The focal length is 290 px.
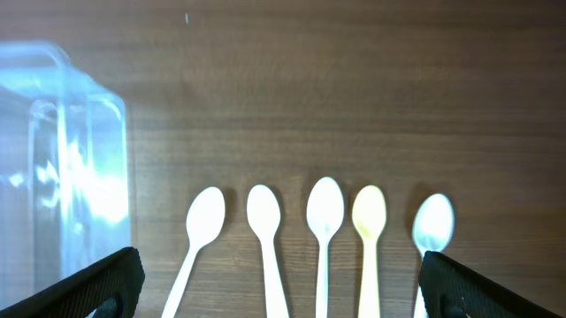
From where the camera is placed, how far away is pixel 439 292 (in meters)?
0.083

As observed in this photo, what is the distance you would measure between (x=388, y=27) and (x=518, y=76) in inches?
5.87

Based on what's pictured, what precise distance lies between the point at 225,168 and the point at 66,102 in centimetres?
19.6

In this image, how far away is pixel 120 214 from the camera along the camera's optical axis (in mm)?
307

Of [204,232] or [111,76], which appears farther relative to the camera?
[111,76]

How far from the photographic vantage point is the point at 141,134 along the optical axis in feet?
1.031

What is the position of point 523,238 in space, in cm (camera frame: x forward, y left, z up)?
(29.3, -25.0, -8.4)

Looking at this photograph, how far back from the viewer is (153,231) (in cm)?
30.5

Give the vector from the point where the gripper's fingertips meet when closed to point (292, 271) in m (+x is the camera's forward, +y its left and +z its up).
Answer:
(0.203, -0.013, -0.083)

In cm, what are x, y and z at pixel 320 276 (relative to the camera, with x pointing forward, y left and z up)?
(29.4, -4.1, -12.2)

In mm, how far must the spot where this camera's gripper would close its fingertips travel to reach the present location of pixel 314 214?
201

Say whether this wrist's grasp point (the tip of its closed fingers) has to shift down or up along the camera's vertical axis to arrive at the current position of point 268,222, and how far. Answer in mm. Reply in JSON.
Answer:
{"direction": "down", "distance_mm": 32}

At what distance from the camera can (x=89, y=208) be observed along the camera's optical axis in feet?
1.013

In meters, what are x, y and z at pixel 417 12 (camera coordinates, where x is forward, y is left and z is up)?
(0.316, -0.153, 0.162)

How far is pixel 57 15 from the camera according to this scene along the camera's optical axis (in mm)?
329

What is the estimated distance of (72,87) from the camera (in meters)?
0.320

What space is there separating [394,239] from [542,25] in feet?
0.935

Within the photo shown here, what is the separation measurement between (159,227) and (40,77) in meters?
0.220

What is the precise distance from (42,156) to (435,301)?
0.388 metres

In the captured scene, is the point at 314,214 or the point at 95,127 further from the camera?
the point at 95,127

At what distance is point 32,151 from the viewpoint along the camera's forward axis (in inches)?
12.43

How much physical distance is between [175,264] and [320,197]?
0.168 metres

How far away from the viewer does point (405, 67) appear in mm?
312

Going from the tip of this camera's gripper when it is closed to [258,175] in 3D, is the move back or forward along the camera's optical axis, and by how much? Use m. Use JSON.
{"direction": "forward", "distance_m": 0.212}
